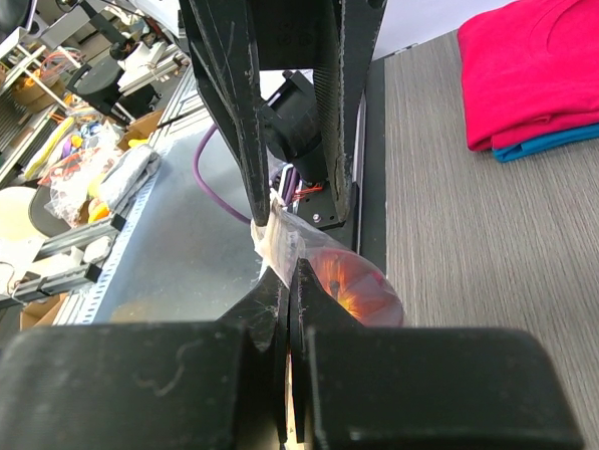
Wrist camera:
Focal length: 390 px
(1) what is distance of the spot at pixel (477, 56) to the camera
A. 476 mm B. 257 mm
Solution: A
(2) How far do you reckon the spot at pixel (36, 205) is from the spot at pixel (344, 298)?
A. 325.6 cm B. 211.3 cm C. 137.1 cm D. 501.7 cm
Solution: C
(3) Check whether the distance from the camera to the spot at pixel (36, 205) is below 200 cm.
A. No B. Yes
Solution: B
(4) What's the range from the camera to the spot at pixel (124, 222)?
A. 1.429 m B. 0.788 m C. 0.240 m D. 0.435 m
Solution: B
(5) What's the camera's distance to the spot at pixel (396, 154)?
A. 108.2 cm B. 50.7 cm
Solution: B
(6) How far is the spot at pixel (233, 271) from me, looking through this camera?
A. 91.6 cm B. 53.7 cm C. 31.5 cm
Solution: B
